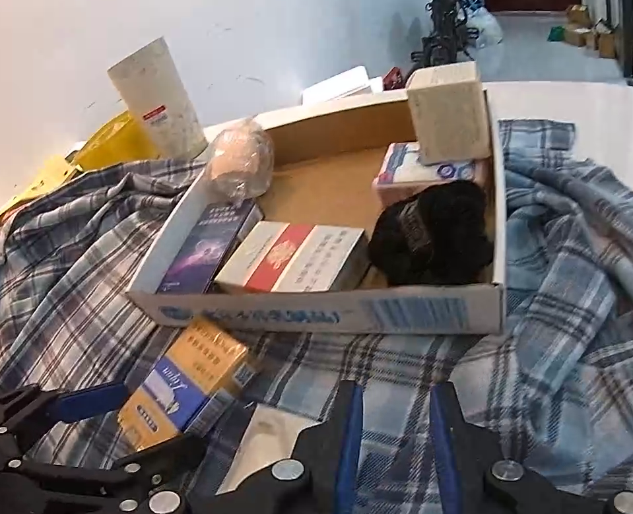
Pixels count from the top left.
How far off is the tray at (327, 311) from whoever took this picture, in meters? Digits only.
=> 0.199
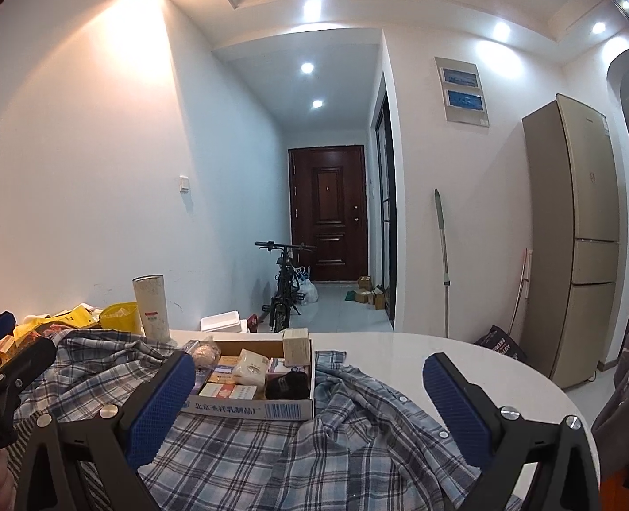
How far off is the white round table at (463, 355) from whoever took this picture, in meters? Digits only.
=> 0.479
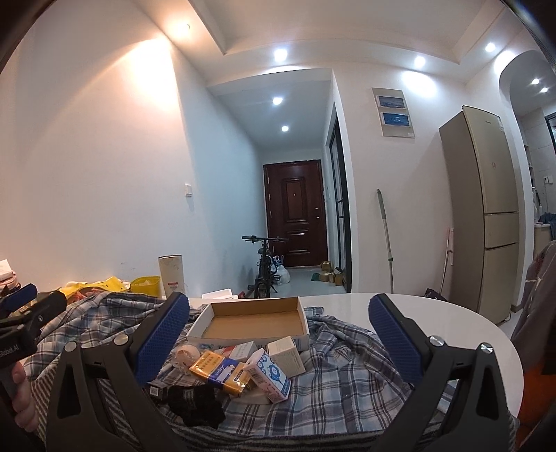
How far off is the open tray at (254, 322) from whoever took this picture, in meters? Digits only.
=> 0.487
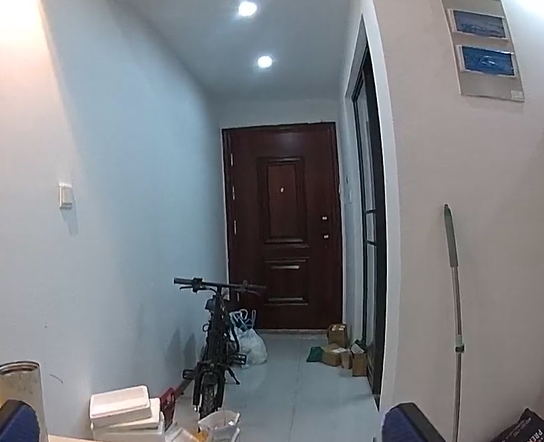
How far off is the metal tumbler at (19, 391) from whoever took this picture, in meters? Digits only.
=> 0.511
